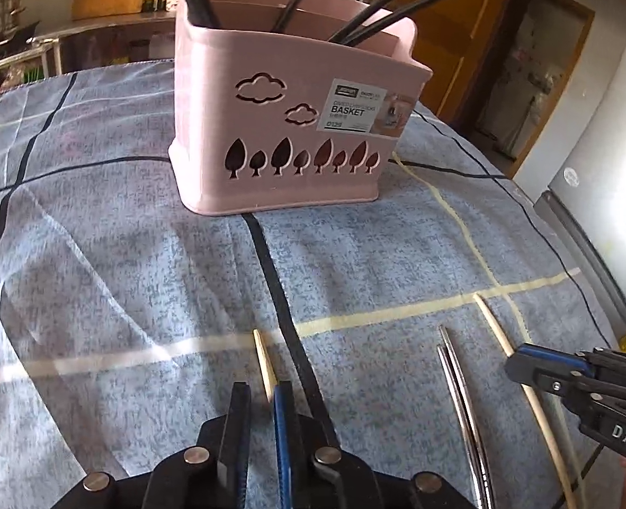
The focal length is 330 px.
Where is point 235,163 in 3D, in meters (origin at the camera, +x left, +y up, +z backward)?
(0.042, 0.052, -0.176)

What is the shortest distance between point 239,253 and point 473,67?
192.6 centimetres

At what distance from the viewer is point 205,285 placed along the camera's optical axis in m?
0.149

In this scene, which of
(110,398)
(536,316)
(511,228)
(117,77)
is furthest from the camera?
(117,77)

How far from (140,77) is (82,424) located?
0.399m

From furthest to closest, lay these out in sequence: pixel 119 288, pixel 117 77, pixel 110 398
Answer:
pixel 117 77 → pixel 119 288 → pixel 110 398

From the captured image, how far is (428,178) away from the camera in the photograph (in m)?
0.298

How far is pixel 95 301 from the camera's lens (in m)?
0.125

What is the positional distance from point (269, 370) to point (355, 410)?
4.2cm

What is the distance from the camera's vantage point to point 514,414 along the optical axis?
0.149 m

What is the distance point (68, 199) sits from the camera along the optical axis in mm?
162

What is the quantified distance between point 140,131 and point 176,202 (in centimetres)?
10.3

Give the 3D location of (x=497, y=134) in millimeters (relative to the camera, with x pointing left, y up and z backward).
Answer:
(-2140, 1442, -3137)

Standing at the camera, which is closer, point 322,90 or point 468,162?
point 322,90

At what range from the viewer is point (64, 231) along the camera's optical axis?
14.5 cm

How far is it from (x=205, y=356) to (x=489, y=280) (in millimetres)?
203

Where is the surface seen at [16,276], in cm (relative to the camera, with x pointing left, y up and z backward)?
(15.2, -0.4, -11.7)

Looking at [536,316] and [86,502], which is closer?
[86,502]

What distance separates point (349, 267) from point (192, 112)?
12.1 centimetres

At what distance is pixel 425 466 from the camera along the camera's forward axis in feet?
0.389

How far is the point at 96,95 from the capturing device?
10.89 inches

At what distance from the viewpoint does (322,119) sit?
0.175m

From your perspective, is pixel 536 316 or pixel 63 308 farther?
pixel 536 316
